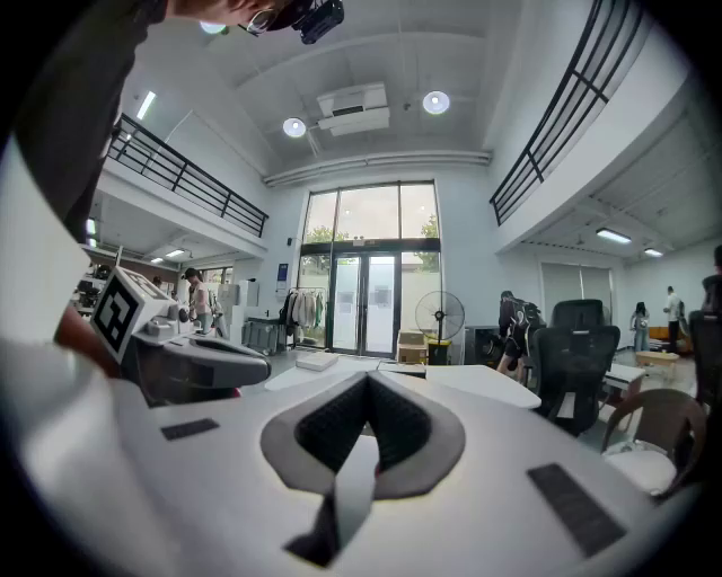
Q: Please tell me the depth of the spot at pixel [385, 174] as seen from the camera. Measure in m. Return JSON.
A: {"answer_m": 4.06}
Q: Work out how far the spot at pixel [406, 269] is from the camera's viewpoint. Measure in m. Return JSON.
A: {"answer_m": 3.91}
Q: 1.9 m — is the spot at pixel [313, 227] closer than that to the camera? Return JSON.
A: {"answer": false}
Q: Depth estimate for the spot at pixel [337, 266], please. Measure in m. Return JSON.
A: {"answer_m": 4.23}
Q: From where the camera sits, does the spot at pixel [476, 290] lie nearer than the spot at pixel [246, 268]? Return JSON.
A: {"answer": true}
